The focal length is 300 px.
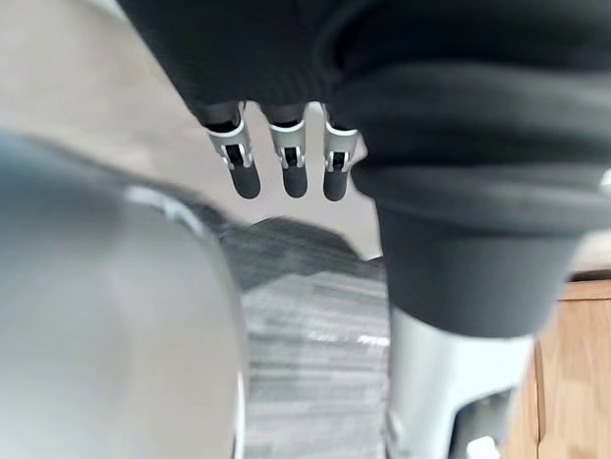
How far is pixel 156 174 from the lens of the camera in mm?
285

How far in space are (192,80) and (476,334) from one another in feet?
0.257

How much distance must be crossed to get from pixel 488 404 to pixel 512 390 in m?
0.014

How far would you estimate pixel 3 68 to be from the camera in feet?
0.615

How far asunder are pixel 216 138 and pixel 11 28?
0.146m

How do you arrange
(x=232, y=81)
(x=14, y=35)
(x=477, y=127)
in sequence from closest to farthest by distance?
(x=477, y=127) → (x=232, y=81) → (x=14, y=35)

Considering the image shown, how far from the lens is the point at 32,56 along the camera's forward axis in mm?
181

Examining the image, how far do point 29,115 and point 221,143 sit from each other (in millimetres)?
190

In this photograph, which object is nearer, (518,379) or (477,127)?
(477,127)

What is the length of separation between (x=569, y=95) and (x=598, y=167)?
0.47 inches

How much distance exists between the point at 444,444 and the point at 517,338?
0.029 metres

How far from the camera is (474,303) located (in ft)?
0.177

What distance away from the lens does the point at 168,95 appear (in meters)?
0.203

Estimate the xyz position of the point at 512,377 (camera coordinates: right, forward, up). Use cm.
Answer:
(4.7, 6.5, -3.4)

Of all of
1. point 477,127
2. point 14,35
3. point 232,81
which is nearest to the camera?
point 477,127

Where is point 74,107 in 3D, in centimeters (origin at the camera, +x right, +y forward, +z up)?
(-16.0, 21.5, 8.4)

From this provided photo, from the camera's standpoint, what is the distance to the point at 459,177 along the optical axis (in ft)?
0.148

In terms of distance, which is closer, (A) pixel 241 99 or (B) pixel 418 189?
(B) pixel 418 189

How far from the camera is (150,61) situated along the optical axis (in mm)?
181

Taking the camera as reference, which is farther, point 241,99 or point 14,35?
point 14,35

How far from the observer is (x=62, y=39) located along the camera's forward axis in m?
0.170

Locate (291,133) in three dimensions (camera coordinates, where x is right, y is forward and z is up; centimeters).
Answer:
(-0.6, 14.0, 4.4)

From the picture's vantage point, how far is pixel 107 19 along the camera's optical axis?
0.160 meters
